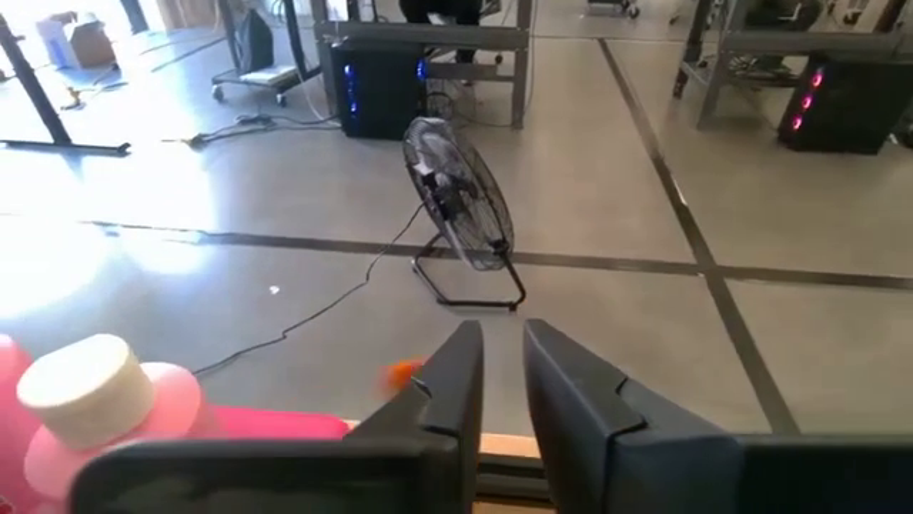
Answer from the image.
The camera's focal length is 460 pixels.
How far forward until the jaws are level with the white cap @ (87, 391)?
Still 0.4 in.
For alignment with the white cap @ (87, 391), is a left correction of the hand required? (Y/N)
Y
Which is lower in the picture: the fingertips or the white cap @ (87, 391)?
In the picture, the white cap @ (87, 391) appears lower than the fingertips.
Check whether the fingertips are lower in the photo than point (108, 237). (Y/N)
Y.
